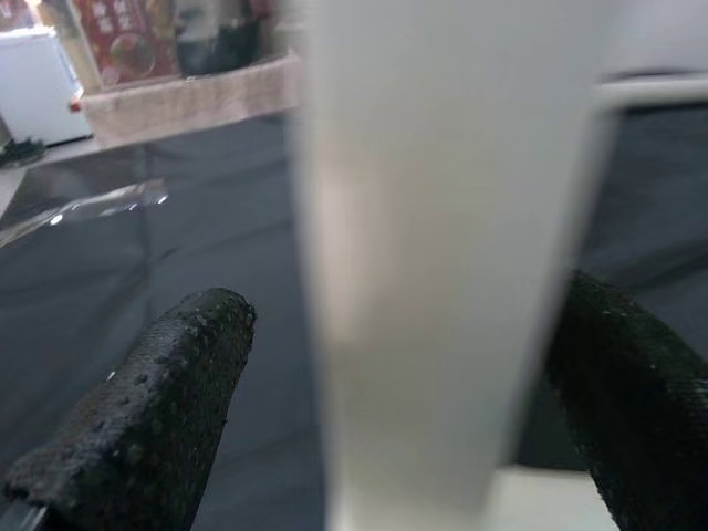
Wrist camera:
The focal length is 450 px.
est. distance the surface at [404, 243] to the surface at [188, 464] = 0.047 meters
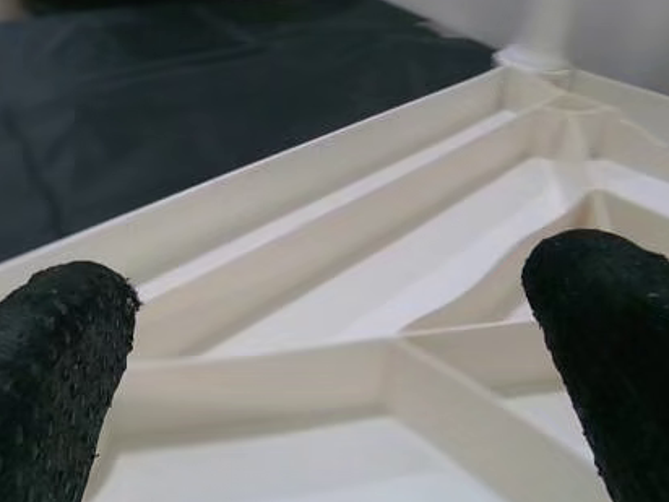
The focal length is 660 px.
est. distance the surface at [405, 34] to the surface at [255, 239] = 0.384 meters
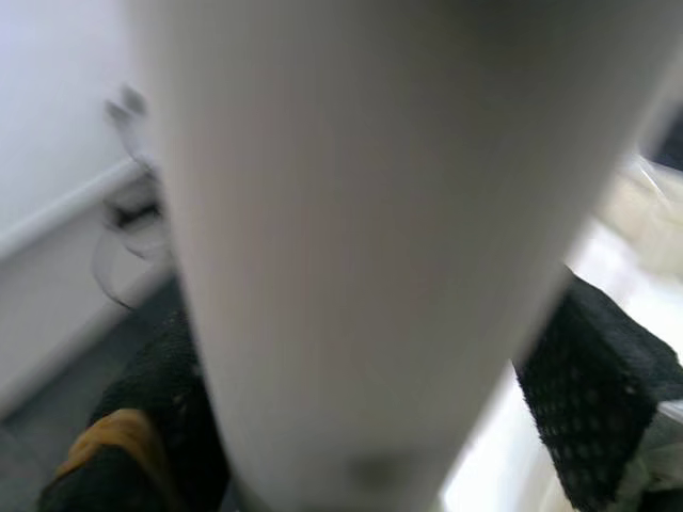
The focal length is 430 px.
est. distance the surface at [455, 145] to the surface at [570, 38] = 0.017 meters
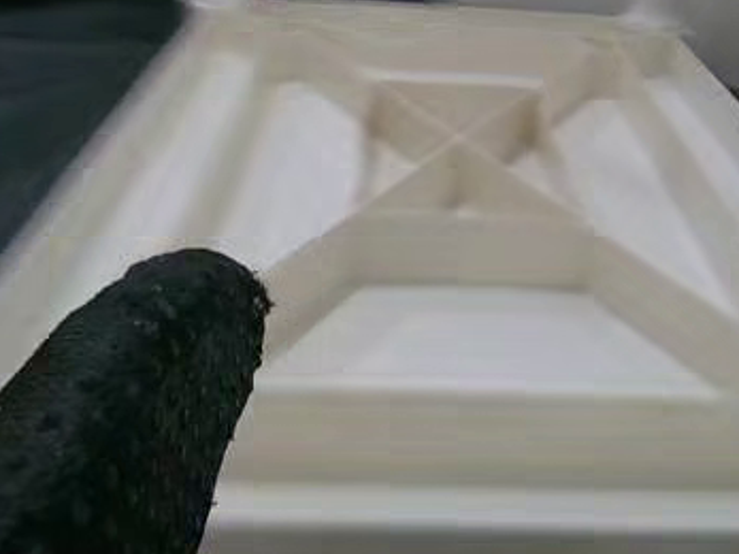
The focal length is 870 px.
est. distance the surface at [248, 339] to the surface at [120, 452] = 0.034 meters
